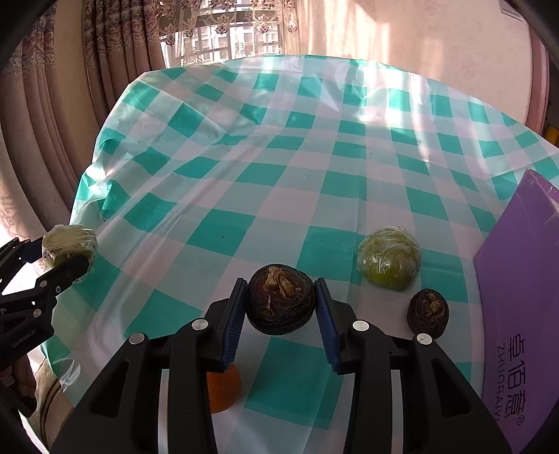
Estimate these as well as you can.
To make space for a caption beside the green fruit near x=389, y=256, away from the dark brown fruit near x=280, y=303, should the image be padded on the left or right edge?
Right
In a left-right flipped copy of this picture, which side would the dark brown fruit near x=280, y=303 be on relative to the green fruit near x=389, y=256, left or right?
Right
